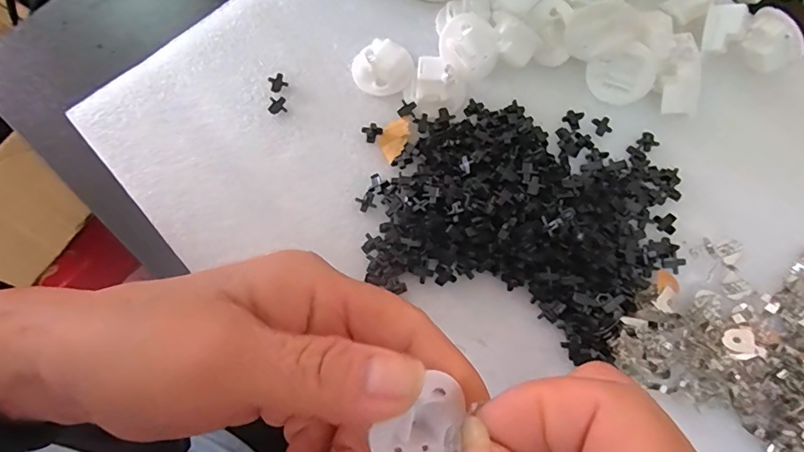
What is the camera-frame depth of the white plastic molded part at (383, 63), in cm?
24.7
